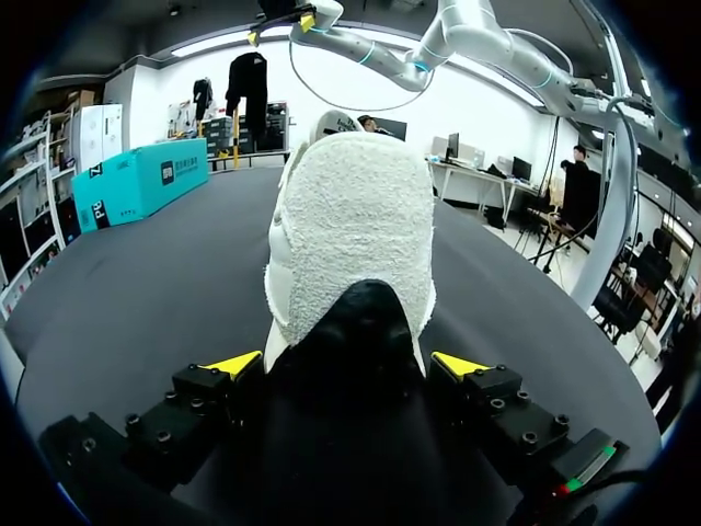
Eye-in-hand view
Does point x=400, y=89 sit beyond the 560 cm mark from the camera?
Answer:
No.
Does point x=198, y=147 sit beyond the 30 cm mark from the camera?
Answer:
Yes.
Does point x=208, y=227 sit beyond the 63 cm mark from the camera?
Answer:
No.
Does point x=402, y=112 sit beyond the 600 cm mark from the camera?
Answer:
No.
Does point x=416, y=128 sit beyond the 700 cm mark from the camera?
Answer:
No.
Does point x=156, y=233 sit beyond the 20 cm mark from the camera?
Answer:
Yes.
